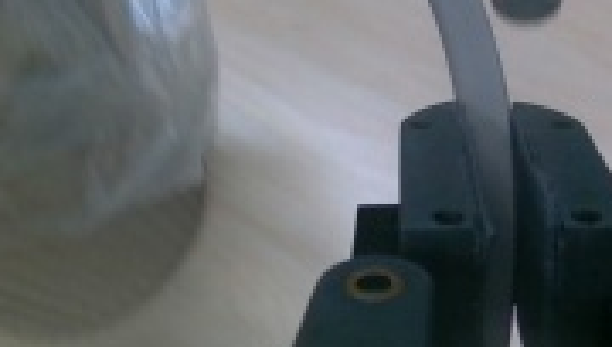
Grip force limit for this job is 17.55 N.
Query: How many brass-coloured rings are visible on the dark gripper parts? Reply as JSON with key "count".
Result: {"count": 1}
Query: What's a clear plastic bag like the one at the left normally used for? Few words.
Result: holding or lining things
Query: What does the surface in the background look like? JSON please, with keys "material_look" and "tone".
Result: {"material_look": "wood grain", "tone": "light"}
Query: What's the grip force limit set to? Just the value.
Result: 17.55 N
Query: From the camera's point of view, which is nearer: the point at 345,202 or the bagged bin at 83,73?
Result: bagged bin at 83,73
